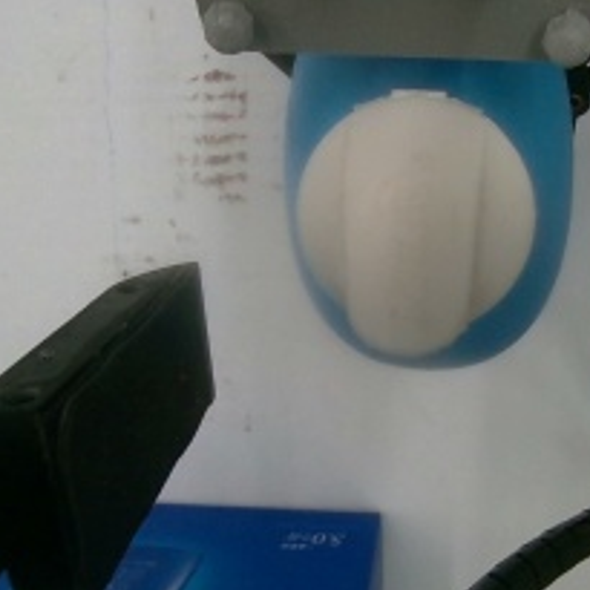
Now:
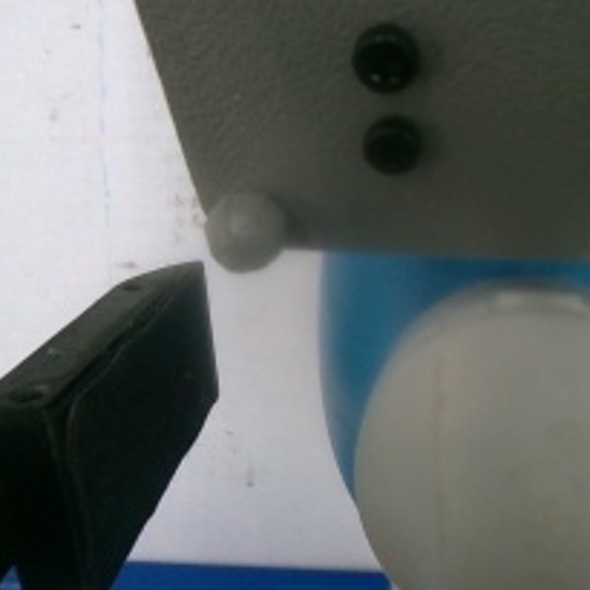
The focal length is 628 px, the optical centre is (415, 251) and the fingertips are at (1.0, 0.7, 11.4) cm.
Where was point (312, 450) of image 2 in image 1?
[305, 397]
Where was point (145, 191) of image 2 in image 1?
[148, 149]
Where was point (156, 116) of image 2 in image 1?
[159, 78]
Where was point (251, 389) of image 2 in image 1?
[248, 341]
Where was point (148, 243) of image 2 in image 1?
[150, 199]
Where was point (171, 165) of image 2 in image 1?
[172, 124]
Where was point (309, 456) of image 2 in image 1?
[303, 403]
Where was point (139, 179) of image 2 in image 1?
[143, 138]
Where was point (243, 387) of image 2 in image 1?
[240, 338]
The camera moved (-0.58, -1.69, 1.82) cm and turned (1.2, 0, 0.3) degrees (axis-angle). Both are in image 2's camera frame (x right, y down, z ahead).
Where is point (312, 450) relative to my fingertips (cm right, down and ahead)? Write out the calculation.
In image 1: (305, 397)
Lens distortion: small
Corrected for the turn = (305, 397) rotated by (-1.2, 0, -0.3) degrees = (305, 412)
Parallax in y = 412 - 450 = -38 px
Pixels from centre = 412 - 251 = 161 px
Depth = (focal length * move down - pixels from centre * move ahead) / parallax = (628 * (-1.69) - 161 * 1.82) / (-38) = (-1061.32 - 293.02) / (-38) = -1354.34 / (-38) = 35.6 cm
Right of the camera = (x - centre x) * depth / focal length = (312 - 415) * 35.6 / 628 = -5.8 cm
Down from the camera = (y - centre y) * depth / focal length = (450 - 251) * 35.6 / 628 = 11.3 cm
Offset = (right, down, depth) - fingertips = (-5.8, 11.3, 35.6) - (1.0, 0.7, 11.4) = (-6.8, 10.6, 24.2) cm
Would the fingertips close on that exact spot? no
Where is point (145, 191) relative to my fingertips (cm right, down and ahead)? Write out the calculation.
In image 1: (148, 149)
Lens distortion: small
Corrected for the turn = (148, 149) rotated by (-1.2, 0, -0.3) degrees = (148, 164)
Parallax in y = 164 - 191 = -27 px
Pixels from centre = 164 - 251 = -87 px
Depth = (focal length * move down - pixels from centre * move ahead) / parallax = (628 * (-1.69) - (-87) * 1.82) / (-27) = (-1061.32 - (-158.34)) / (-27) = -902.98 / (-27) = 33.4 cm
Right of the camera = (x - centre x) * depth / focal length = (145 - 415) * 33.4 / 628 = -14.4 cm
Down from the camera = (y - centre y) * depth / focal length = (191 - 251) * 33.4 / 628 = -3.2 cm
Offset = (right, down, depth) - fingertips = (-14.4, -3.2, 33.4) - (1.0, 0.7, 11.4) = (-15.4, -3.9, 22.0) cm
Would the fingertips close on that exact spot? no
